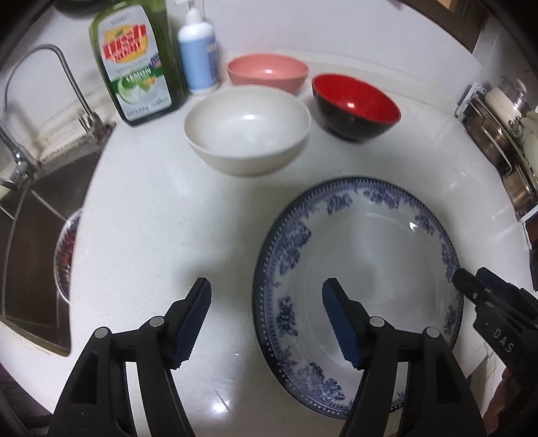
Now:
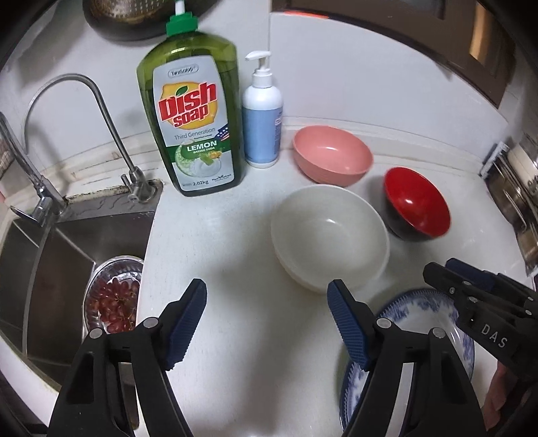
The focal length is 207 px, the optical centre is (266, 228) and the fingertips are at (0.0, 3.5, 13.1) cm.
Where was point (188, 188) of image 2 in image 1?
[132, 117]
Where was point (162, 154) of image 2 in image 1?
[108, 89]
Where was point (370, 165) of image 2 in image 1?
[305, 75]
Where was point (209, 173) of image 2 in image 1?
[148, 99]
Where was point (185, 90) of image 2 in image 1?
[121, 32]
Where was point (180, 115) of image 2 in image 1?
[119, 52]
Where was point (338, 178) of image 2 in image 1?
[266, 85]
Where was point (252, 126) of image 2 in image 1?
[188, 58]
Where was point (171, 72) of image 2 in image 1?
[110, 22]
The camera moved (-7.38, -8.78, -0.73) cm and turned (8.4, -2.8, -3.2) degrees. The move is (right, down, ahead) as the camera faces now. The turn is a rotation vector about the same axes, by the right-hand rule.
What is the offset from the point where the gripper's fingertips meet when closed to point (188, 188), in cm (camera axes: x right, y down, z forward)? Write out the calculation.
Match in image 1: (132, 117)
Lens distortion: too large to triangulate
Depth ≈ 27.1 cm
Right of the camera ≈ -10.9 cm
Down from the camera ≈ -5.5 cm
Offset = (right, down, depth) - fingertips = (-10.9, -5.5, 27.1) - (0.0, 3.5, 13.1) = (-10.9, -9.0, 14.0) cm
If I closed now, would that point be between the fingertips? no
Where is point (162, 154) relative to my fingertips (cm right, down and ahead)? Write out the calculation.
Match in image 1: (108, 89)
Lens distortion: too large to triangulate
Depth ≈ 22.1 cm
Right of the camera ≈ -12.9 cm
Down from the camera ≈ -9.1 cm
Offset = (right, down, depth) - fingertips = (-12.9, -9.1, 22.1) - (0.0, 3.5, 13.1) = (-12.9, -12.6, 9.0) cm
If I closed now, would that point be between the fingertips? no
